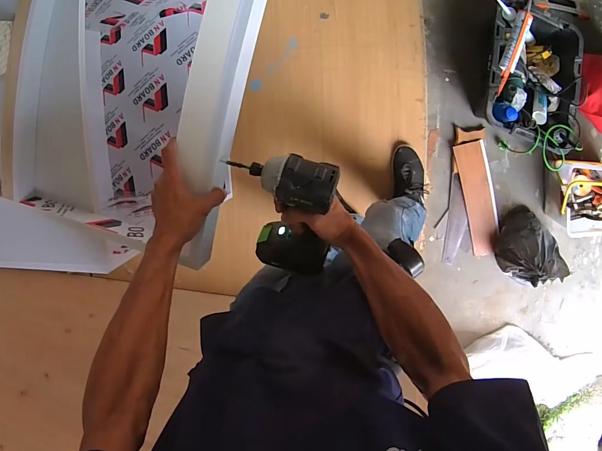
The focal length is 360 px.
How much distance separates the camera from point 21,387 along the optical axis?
36.81 inches

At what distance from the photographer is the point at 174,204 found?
44.8 centimetres

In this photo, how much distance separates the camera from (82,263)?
63.5cm

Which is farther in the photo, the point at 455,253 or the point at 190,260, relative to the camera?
the point at 455,253

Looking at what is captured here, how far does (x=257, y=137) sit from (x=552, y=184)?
3.490 feet

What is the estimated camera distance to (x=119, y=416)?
28.0 centimetres

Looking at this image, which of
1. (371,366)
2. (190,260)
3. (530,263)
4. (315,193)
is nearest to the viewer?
(371,366)

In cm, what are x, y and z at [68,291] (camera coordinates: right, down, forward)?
(-111.3, 28.3, 143.1)

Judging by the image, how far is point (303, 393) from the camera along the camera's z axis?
32.0 cm

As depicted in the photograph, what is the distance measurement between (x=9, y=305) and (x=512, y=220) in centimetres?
224.7

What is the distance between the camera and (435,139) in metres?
1.149

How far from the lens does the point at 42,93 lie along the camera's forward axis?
0.531m

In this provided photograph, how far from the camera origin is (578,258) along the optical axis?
3.642ft

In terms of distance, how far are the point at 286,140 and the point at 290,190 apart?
2.636 feet

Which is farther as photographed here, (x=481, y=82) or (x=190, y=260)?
(x=481, y=82)

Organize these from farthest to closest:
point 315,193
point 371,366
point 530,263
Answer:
point 530,263
point 315,193
point 371,366

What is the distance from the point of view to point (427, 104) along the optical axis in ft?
3.594

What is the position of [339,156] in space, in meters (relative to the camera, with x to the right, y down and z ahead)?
(0.130, -0.235, 1.195)

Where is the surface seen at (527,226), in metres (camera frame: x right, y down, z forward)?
(0.789, -0.027, 1.064)

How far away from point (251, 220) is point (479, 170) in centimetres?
82.6

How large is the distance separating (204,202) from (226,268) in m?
1.034

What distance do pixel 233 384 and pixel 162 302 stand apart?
0.133 meters
